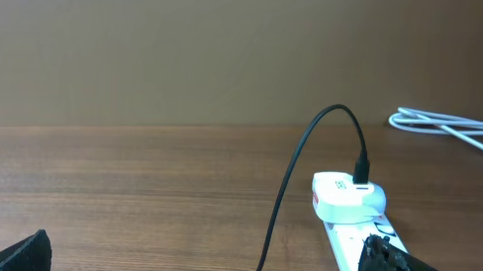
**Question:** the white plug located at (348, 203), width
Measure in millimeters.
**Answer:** 70

